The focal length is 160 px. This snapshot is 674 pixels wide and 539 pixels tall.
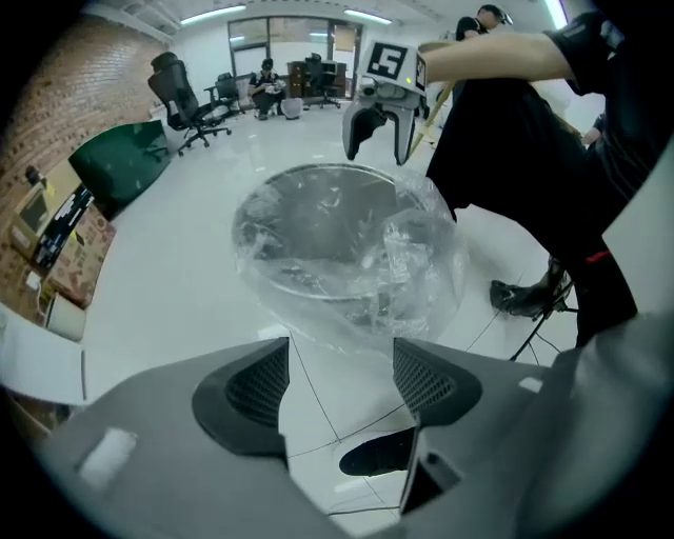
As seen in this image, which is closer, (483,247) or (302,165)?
(302,165)

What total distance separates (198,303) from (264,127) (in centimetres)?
205.6

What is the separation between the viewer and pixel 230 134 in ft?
4.509

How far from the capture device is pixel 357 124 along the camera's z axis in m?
0.225

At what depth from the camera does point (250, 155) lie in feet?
3.095

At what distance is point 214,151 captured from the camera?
1068 mm

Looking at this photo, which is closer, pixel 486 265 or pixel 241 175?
pixel 486 265

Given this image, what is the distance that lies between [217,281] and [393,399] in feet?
1.935

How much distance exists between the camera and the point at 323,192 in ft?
0.883

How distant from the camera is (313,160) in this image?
34.58 inches

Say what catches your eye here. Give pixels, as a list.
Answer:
- clear trash bag [421, 264]

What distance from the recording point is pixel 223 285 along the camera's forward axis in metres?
0.424

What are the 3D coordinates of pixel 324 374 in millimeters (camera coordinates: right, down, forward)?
(-34, 254, 326)

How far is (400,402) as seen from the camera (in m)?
0.292

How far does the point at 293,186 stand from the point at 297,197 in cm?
1.9

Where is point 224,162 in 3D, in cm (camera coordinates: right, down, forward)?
(-83.6, -74.6, 89.2)

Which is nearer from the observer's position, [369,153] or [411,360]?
[411,360]

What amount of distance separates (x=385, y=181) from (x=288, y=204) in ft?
0.553
